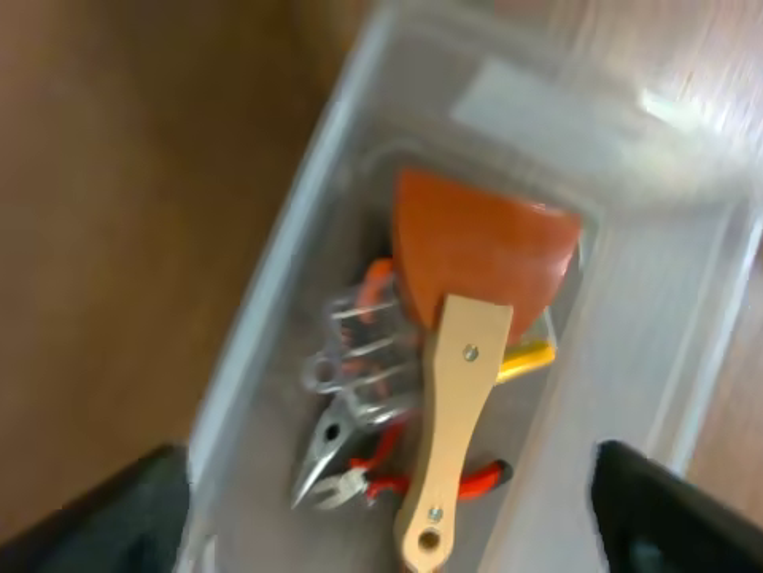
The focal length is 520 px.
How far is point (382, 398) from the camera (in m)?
0.272
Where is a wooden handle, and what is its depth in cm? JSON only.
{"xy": [464, 349], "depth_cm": 23.9}
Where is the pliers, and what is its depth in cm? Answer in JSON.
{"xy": [345, 486], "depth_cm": 27.7}
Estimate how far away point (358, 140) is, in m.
0.291
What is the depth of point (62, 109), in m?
0.268
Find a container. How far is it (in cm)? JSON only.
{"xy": [464, 102], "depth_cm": 24.4}
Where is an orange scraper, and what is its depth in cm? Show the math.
Pixel: (482, 245)
Endpoints: (396, 535), (492, 195)
Size in the image = √((492 - 396)² + (535 - 195)²) = 353 px
Real size ≈ 17.1 cm
Distance = focal length · real size / size in the image = 520 · 17.1 / 353 = 25.2 cm
